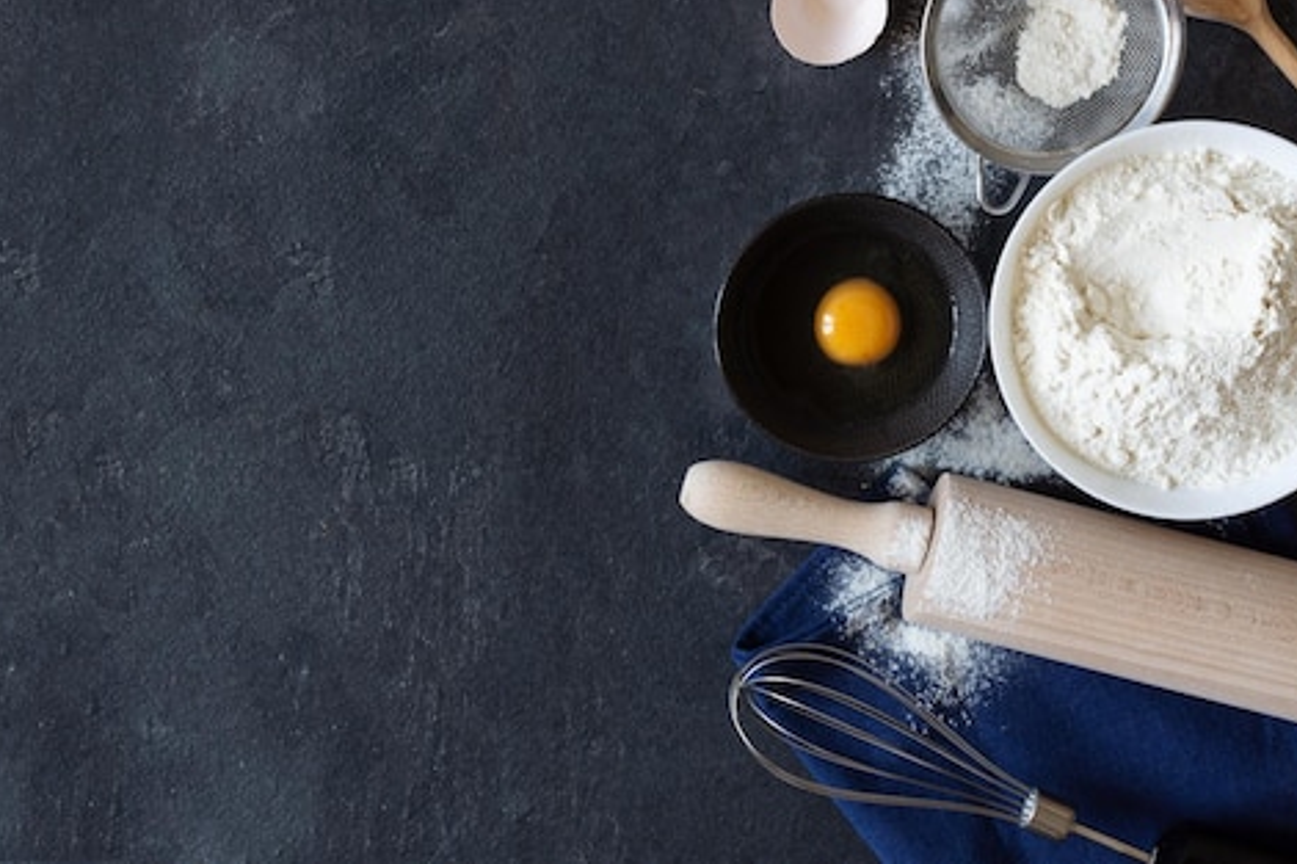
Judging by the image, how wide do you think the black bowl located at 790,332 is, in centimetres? 10.2
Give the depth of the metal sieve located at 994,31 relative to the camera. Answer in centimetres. 96.5
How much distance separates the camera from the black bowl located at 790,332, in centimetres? 98.3
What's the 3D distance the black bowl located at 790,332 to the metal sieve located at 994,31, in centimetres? 13.6
